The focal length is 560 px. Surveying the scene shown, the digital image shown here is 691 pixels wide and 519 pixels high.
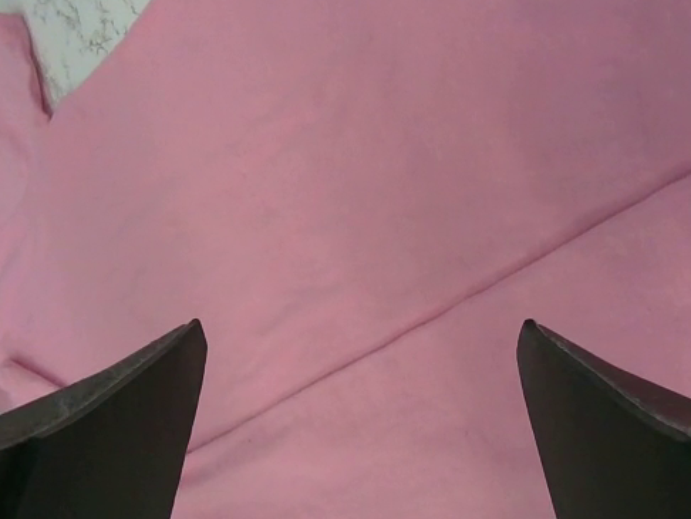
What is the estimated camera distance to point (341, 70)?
0.936 ft

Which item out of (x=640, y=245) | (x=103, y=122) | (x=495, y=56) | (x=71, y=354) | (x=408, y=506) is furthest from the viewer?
(x=71, y=354)

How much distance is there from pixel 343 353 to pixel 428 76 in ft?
0.493

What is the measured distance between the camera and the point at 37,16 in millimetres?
429

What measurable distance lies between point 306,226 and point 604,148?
0.514 feet

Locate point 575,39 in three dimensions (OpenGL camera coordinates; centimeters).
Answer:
(9.4, 9.0, -22.2)

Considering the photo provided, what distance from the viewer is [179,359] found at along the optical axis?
0.431ft

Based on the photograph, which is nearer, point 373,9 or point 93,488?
point 93,488

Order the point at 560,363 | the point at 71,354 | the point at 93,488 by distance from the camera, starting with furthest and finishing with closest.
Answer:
the point at 71,354, the point at 560,363, the point at 93,488

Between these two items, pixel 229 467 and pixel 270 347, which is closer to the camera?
pixel 270 347

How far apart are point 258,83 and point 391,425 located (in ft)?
0.667

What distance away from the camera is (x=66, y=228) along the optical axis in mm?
439

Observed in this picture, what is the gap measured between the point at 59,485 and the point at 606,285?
21.0 centimetres

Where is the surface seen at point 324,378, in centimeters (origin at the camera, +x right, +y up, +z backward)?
(-1.1, -6.7, -31.4)

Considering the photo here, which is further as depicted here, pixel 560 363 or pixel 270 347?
pixel 270 347

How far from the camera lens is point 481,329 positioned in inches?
10.19

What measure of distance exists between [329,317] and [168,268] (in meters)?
0.132

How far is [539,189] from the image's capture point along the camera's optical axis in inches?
9.34

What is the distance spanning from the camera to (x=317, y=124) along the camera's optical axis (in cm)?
29.7

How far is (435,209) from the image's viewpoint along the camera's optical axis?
0.869ft

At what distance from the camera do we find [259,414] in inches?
13.77

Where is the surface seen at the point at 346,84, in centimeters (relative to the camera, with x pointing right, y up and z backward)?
(0.1, 8.9, -28.4)

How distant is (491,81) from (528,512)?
0.199m
